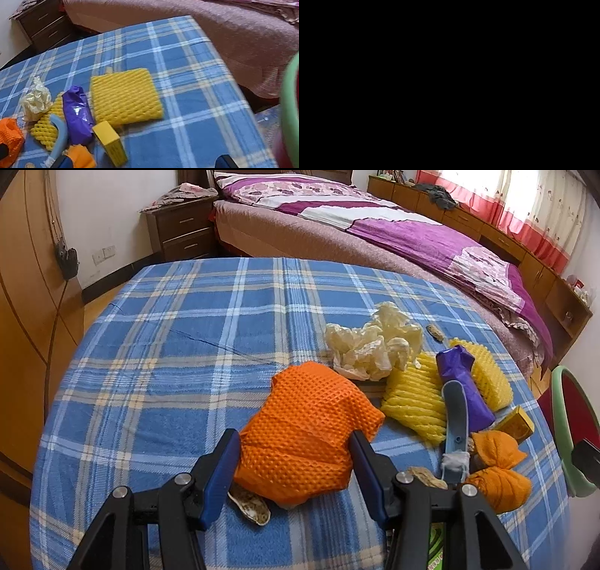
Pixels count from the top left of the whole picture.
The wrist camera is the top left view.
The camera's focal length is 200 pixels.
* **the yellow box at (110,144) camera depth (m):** 0.164
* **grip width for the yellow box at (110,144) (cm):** 1.7
